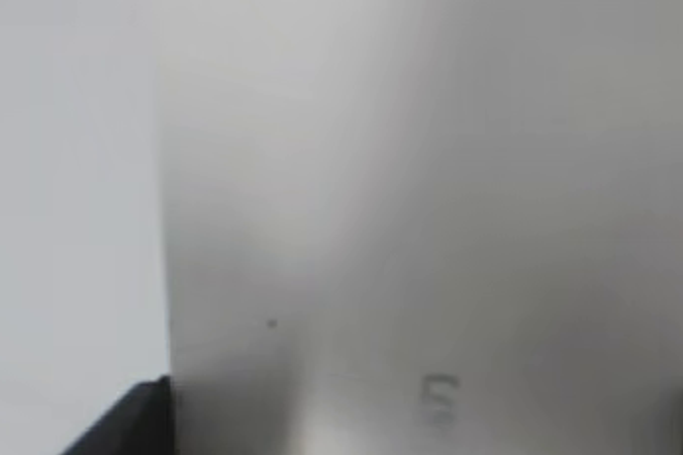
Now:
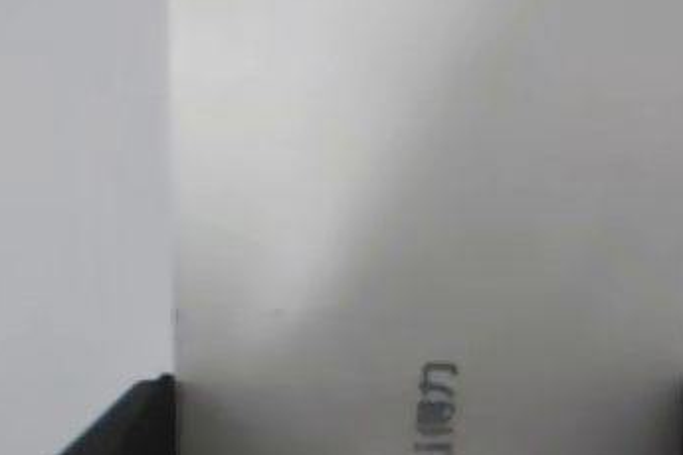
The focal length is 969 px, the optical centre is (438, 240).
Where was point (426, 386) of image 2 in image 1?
moved
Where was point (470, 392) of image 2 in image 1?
moved
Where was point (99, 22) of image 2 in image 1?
out of view
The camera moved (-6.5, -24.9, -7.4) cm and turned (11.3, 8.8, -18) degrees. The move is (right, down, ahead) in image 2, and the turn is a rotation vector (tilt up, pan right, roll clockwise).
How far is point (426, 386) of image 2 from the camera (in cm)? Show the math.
Match in image 1: it moved, so can't triangulate
Depth by eye ~ 11.1 cm
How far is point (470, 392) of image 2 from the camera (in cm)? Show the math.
Match in image 1: it moved, so can't triangulate
Depth by eye ~ 11.1 cm
